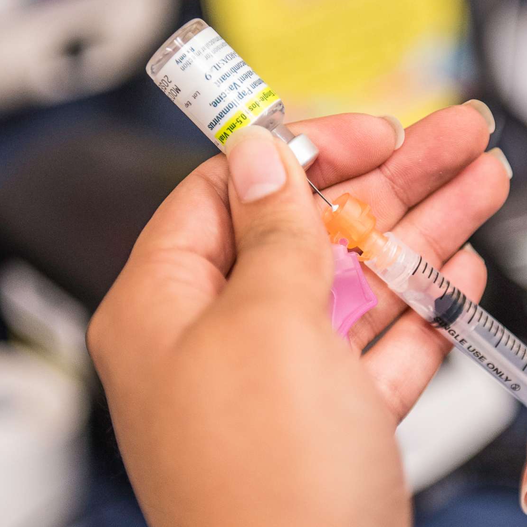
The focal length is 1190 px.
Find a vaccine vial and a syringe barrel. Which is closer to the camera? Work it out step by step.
Vaccine vial: pixel (220, 89), depth ≈ 22.8 cm
Syringe barrel: pixel (501, 358), depth ≈ 25.8 cm
Compare the depths: 22.8 < 25.8
Answer: vaccine vial
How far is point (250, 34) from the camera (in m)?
0.407
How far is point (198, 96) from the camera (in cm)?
22.9
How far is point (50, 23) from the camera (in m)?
0.400
